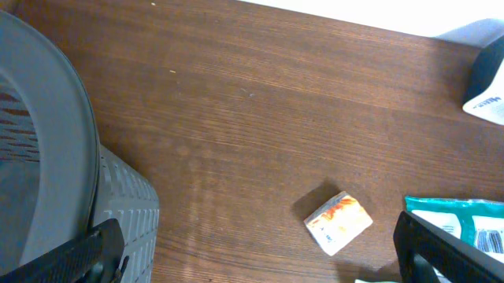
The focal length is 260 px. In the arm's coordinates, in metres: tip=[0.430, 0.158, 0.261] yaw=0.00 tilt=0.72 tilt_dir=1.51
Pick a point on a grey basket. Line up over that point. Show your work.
Grey basket: at (60, 169)
Going straight down, the gripper lands at: (240, 215)
Error right in the picture ≈ -0.064 m
Error up in the picture ≈ 0.020 m
Picture right, in the arm's axes = (cos(yaw), sin(yaw)) = (cos(0.00), sin(0.00)) = (1.000, 0.000)
Picture up, in the arm's axes = (-sin(yaw), cos(yaw)) = (0.000, 1.000)
Move = error right · picture right + error up · picture up = -0.064 · (1.000, 0.000) + 0.020 · (0.000, 1.000) = (-0.064, 0.020) m
Goal = tip + move = (0.430, 0.158) + (-0.064, 0.020) = (0.366, 0.178) m
Length of the move = √((-0.064)² + 0.020²) = 0.067 m
Lined up before the move (within 0.02 m)? 0.067 ≥ 0.02, so no
